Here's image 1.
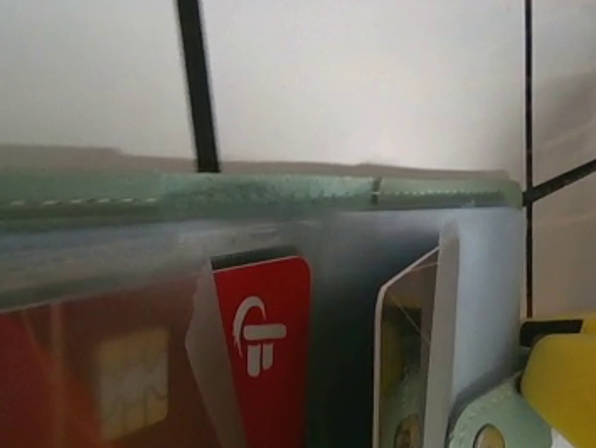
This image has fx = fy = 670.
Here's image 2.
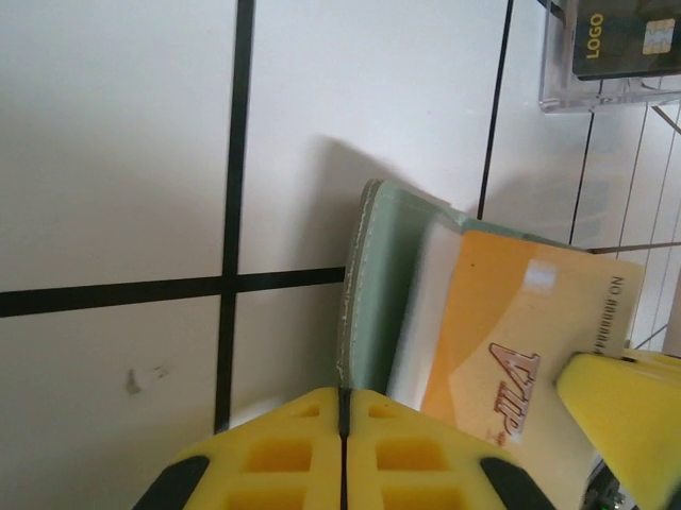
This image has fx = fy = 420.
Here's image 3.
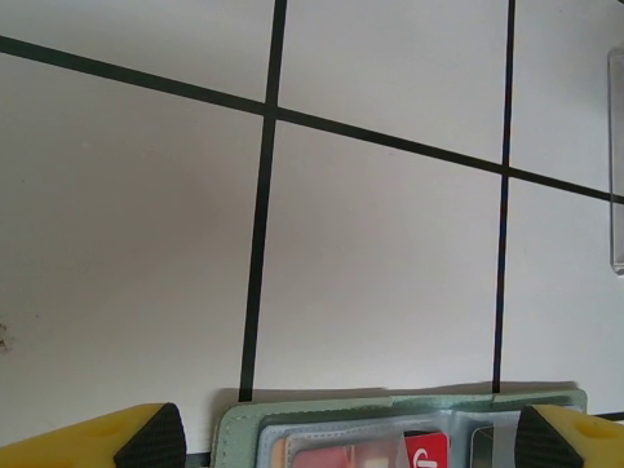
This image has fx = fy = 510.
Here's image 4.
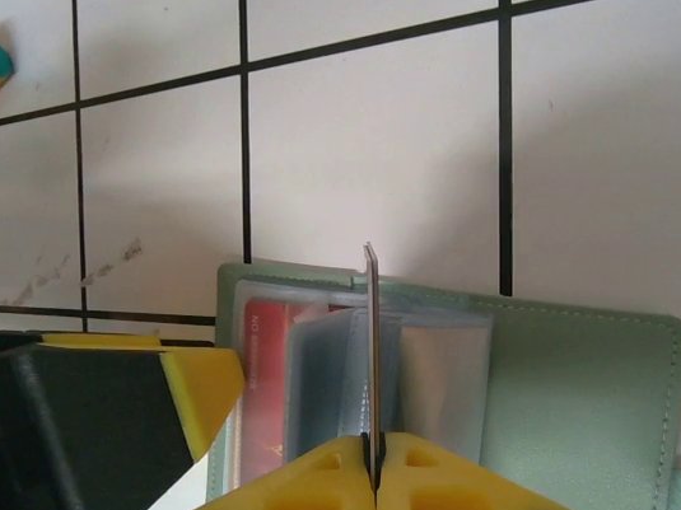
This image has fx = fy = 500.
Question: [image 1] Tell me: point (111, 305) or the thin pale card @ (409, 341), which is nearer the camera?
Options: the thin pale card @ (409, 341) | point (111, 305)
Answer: point (111, 305)

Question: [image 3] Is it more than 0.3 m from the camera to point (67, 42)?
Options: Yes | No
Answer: No

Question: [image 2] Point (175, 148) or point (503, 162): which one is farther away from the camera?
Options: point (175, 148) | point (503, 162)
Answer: point (503, 162)

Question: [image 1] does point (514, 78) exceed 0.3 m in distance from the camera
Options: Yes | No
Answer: No

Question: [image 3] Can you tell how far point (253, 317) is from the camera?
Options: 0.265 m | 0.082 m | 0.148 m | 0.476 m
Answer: 0.148 m

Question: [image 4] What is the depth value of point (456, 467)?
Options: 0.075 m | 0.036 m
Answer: 0.075 m

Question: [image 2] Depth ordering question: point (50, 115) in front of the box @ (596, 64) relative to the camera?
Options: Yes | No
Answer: Yes

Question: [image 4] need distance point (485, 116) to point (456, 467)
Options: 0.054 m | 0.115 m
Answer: 0.115 m

